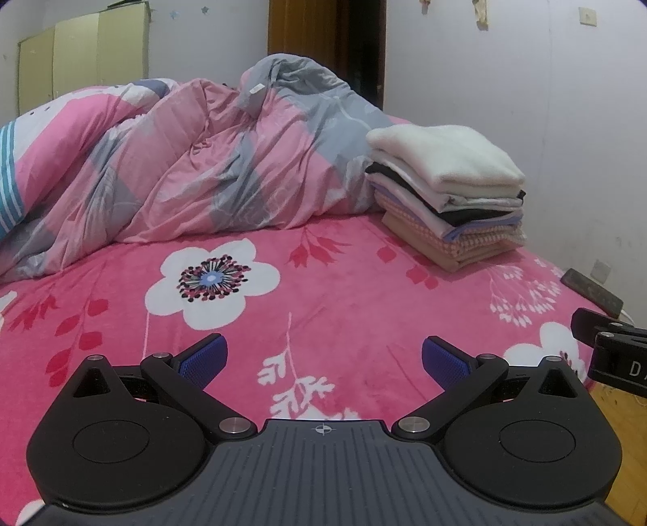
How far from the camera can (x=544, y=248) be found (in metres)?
1.108

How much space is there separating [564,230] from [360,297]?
113.6 cm

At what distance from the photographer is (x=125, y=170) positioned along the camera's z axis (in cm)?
51.5

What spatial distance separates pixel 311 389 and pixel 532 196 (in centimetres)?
132.4

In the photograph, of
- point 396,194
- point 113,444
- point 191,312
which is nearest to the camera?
point 113,444

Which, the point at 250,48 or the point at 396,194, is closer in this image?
the point at 396,194

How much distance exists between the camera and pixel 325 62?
2.280 m

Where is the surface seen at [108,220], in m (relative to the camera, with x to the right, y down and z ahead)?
(-0.462, -0.098, 0.513)

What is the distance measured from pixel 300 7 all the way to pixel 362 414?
8.885ft

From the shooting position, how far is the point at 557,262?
3.458ft

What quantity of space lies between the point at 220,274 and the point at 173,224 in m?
0.184

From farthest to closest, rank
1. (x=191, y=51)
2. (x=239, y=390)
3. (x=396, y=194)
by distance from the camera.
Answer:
(x=191, y=51), (x=396, y=194), (x=239, y=390)

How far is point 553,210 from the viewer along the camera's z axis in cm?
102.6

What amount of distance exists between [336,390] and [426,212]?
1.021ft

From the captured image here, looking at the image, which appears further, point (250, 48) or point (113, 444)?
point (250, 48)

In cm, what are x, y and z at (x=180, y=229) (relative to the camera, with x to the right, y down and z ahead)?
(-29.8, -7.5, 56.4)

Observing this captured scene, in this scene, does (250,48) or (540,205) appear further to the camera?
(250,48)

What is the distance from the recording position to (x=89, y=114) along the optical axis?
46.1cm

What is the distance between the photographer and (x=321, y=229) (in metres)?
0.636

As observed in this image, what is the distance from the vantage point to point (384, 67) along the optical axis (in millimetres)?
1754

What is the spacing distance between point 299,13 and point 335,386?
2647mm

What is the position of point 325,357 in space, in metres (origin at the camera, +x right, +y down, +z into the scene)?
(-0.001, 0.102, 0.333)

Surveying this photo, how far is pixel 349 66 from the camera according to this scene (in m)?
2.191
